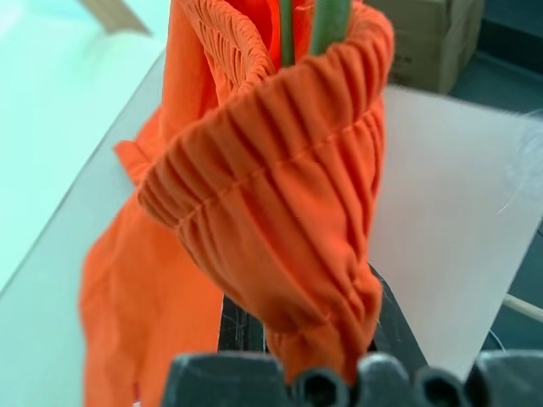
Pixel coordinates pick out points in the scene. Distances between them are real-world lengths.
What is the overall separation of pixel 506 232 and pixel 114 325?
28.0 centimetres

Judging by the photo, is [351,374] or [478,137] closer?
[351,374]

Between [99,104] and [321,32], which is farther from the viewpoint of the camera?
[99,104]

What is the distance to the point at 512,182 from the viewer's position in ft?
0.729

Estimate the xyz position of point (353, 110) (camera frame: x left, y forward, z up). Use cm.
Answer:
(-1.8, 7.2, 2.0)

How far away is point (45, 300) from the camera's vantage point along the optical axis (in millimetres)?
350

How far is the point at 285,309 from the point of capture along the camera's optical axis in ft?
0.228

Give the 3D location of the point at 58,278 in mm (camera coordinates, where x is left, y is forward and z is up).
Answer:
(223, 356, -82)

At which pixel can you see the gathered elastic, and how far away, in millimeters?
(344, 75), 68 millimeters

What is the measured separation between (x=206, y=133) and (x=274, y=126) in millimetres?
14

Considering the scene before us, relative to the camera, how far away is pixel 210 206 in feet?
0.239

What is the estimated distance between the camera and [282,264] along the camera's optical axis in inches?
2.75

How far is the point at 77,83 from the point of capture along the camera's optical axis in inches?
20.60

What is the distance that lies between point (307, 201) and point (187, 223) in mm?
27

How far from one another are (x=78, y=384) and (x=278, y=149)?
32.6 centimetres

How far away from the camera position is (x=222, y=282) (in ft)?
0.249

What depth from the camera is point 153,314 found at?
0.244m

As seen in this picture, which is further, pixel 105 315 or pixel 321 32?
pixel 105 315
